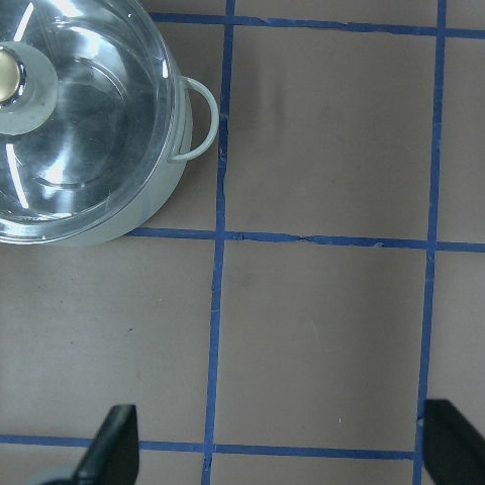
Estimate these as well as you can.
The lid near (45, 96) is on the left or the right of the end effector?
left
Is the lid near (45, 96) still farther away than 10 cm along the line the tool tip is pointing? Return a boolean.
true
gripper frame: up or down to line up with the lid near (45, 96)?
up
